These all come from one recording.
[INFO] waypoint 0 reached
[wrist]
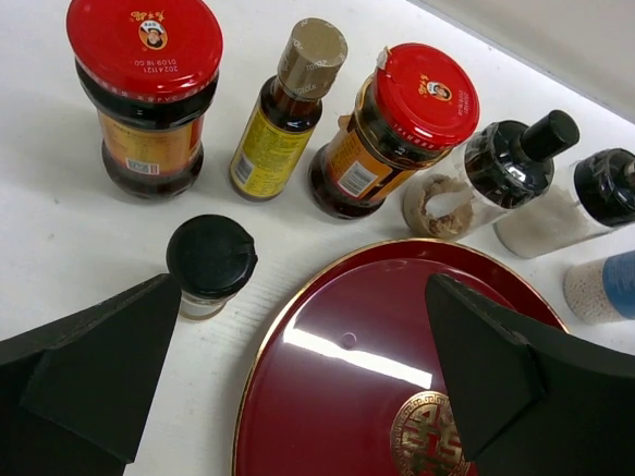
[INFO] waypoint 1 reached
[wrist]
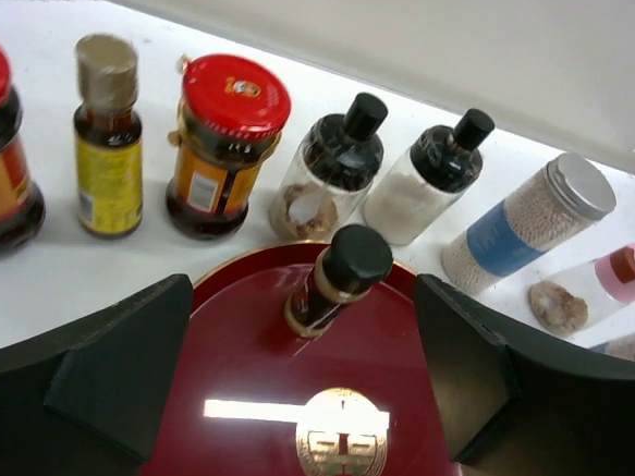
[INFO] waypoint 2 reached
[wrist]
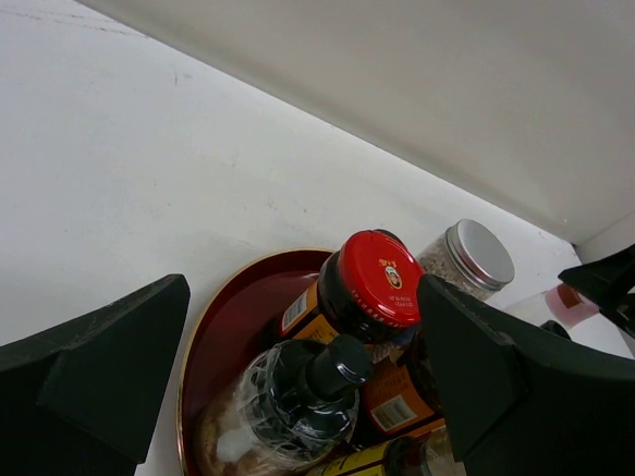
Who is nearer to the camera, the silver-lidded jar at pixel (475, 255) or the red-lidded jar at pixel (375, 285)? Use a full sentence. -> In the depth comparison of the silver-lidded jar at pixel (475, 255) and the red-lidded jar at pixel (375, 285), the closer one is the red-lidded jar.
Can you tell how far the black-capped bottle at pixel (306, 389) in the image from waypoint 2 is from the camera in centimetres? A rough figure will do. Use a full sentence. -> The black-capped bottle at pixel (306, 389) in the image from waypoint 2 has a depth from the camera of 20 cm.
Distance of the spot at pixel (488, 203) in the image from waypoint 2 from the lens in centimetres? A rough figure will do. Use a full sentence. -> The spot at pixel (488, 203) in the image from waypoint 2 appears at a camera distance of 76 cm.
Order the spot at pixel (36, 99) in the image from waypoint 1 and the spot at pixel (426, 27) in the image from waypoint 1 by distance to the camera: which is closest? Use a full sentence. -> The spot at pixel (36, 99) in the image from waypoint 1 and the spot at pixel (426, 27) in the image from waypoint 1 differ in depth, and the closer of them is the spot at pixel (36, 99) in the image from waypoint 1.
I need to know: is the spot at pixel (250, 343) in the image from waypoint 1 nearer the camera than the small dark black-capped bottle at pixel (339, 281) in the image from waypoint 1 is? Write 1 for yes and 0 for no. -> 0
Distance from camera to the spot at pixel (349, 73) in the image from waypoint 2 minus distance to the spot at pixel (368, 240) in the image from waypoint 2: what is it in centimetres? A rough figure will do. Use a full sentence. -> The depth of the spot at pixel (349, 73) in the image from waypoint 2 exceeds that of the spot at pixel (368, 240) in the image from waypoint 2 by 34 cm.
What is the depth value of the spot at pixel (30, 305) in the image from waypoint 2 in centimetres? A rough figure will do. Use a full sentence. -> Looking through the camera, the spot at pixel (30, 305) in the image from waypoint 2 is about 27 cm away.
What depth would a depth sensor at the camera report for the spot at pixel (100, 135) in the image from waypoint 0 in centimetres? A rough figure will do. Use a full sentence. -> Looking through the camera, the spot at pixel (100, 135) in the image from waypoint 0 is about 30 cm away.
